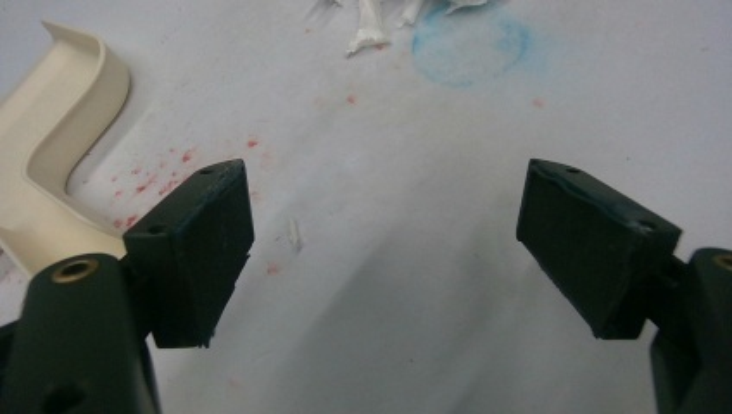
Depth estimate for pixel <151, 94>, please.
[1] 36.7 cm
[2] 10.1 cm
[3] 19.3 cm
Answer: 3
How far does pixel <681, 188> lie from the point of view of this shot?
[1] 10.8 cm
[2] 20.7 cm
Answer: 1
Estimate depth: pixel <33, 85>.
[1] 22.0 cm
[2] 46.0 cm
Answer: 1
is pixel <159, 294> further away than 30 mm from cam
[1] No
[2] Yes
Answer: 2
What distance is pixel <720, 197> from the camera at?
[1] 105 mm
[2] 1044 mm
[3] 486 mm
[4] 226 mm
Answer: 1
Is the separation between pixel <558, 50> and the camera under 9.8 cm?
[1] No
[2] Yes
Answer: 1
